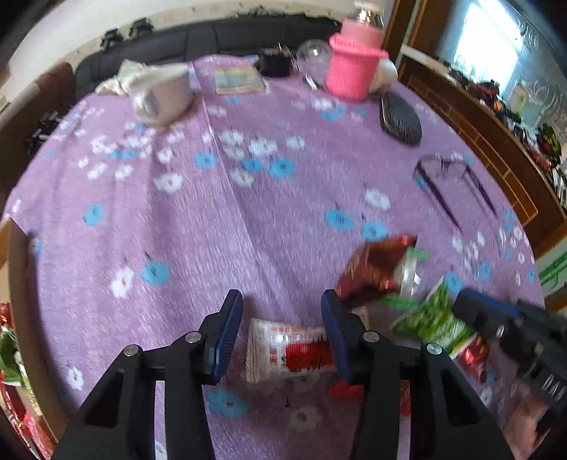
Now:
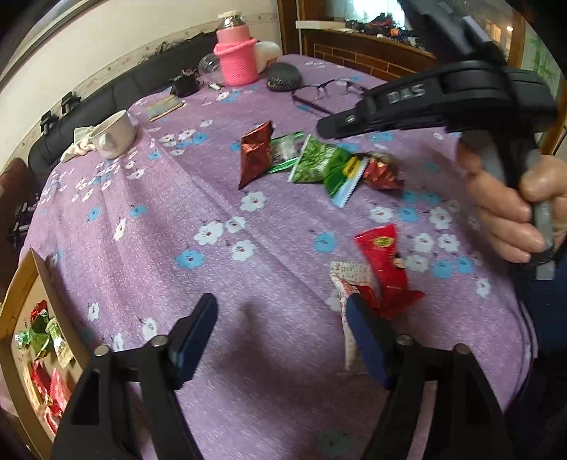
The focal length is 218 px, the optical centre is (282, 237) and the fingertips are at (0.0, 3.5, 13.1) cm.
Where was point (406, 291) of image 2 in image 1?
out of view
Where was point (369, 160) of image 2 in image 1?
[476, 339]
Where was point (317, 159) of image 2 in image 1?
[440, 333]
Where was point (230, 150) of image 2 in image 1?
[324, 221]
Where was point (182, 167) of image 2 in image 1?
[244, 218]
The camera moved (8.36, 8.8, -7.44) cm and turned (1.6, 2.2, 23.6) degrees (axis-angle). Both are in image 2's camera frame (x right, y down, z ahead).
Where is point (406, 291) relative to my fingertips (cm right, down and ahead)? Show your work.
Match in image 1: out of view, so can't triangulate
Depth by eye ≈ 12.9 cm
Right of the camera ≈ 8.6 cm
Down from the camera ≈ 3.7 cm
Offset = (right, down, depth) - fingertips = (8.6, 3.7, 12.9) - (0.0, 3.5, 13.1) = (8.6, 0.2, -0.2) cm
Would closing now pinch that exact spot? no
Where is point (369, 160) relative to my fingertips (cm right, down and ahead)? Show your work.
Match in image 1: (476, 339)
Lens distortion: too large to triangulate
Depth by eye ≈ 18.1 cm
Right of the camera ≈ 8.1 cm
Down from the camera ≈ -7.1 cm
Offset = (right, down, depth) - fingertips = (8.1, -7.1, 18.1) - (0.0, 3.5, 13.1) = (8.1, -10.6, 5.0) cm
Would closing now pinch that exact spot? no
